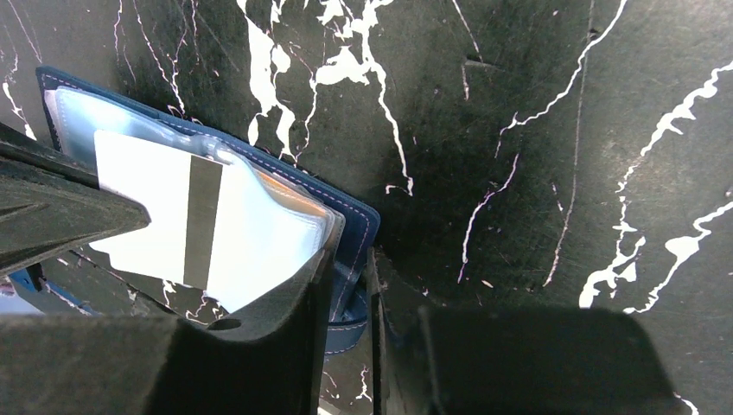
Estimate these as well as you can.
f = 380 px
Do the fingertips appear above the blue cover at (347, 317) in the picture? yes
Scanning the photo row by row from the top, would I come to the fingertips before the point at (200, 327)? yes
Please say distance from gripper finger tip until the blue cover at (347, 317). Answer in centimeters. 3.9 centimeters
